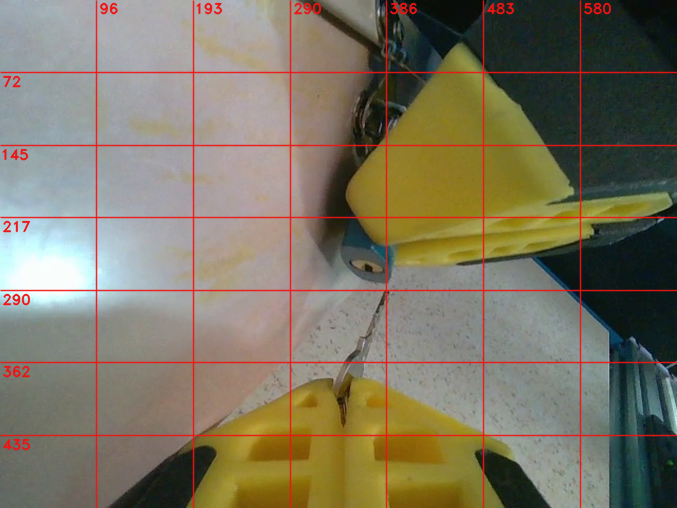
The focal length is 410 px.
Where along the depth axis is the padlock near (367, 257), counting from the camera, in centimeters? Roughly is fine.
9 centimetres
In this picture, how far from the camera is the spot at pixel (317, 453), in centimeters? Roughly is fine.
6 centimetres
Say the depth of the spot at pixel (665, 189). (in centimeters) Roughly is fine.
8 centimetres
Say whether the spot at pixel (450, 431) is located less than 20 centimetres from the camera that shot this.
yes
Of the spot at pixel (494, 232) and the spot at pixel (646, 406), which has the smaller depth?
the spot at pixel (494, 232)
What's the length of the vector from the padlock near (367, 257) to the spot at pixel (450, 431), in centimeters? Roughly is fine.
4 centimetres
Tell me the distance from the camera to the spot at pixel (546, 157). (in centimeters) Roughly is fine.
7 centimetres
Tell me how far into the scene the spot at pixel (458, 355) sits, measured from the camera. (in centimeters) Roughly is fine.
33 centimetres
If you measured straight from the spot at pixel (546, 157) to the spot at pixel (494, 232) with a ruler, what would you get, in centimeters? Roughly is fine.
2 centimetres
